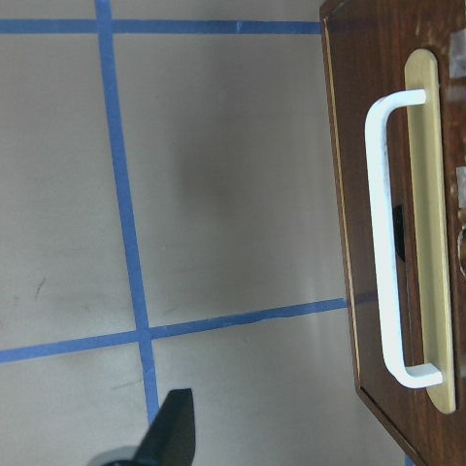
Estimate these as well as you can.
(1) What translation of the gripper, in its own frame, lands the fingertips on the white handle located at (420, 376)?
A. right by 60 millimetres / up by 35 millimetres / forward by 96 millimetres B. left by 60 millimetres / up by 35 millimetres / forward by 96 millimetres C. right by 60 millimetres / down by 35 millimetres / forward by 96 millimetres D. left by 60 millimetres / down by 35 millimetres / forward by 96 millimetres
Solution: C.
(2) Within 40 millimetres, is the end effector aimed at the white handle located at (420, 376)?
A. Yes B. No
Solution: B.
